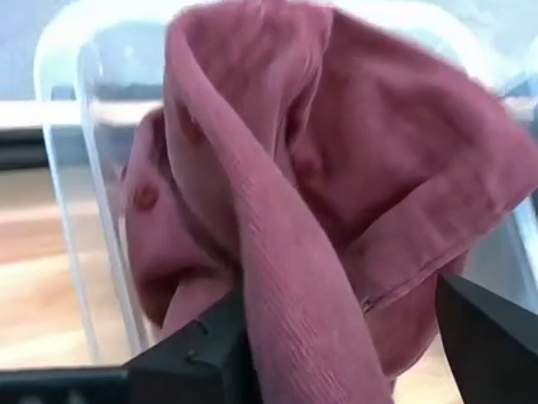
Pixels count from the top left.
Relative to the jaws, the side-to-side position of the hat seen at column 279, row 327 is 2 cm left.
